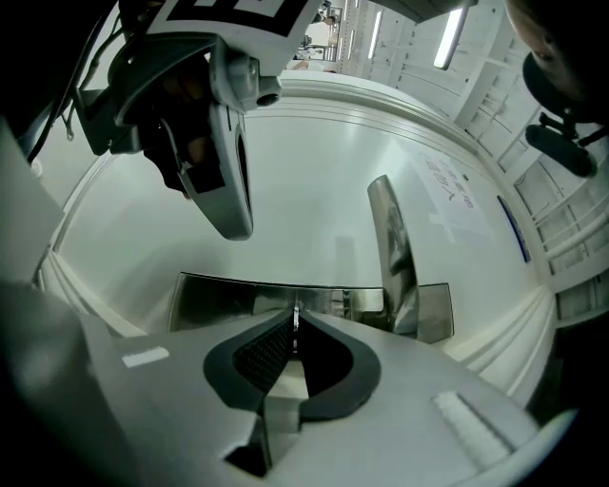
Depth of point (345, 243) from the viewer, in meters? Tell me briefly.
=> Looks like 0.162m.
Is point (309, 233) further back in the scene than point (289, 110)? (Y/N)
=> N.
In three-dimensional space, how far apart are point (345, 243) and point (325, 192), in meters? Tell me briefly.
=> Just about 0.080m.
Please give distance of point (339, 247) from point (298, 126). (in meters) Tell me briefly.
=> Approximately 0.317m.
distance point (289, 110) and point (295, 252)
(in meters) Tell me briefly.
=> Straight line: 0.462m.
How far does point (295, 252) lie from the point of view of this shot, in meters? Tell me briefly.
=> Looks like 0.153m.
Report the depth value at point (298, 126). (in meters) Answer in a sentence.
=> I'd say 0.295m.
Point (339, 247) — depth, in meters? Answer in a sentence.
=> Point (339, 247) sits about 0.158m away.
